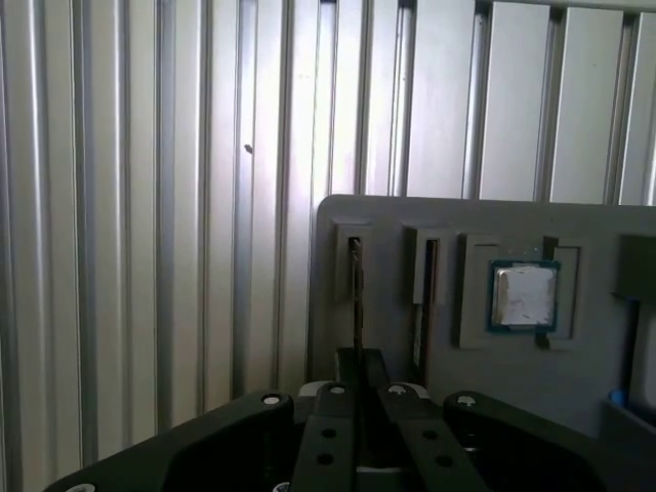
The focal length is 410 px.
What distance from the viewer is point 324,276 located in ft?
0.673

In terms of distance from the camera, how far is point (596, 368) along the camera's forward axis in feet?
0.711

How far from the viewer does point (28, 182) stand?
20.1cm

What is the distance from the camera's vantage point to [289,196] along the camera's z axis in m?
0.209

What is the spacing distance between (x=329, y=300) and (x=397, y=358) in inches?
1.85

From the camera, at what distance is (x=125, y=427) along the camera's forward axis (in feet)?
0.715

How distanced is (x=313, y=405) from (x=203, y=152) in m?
0.143

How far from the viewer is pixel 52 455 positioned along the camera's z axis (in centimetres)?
21.7

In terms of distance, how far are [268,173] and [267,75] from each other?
0.160 ft

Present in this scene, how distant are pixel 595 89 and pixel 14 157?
0.299 metres

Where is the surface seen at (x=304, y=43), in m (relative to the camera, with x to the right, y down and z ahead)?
(-0.012, -0.104, 0.202)

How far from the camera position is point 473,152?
211 millimetres

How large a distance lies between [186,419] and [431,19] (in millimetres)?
246

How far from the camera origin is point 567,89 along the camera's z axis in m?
0.210

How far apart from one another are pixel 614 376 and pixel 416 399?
0.171 meters

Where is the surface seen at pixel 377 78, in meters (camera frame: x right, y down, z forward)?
(0.025, -0.088, 0.205)

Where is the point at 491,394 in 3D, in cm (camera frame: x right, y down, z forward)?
(8.7, 7.7, 21.6)

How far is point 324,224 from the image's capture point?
0.659ft
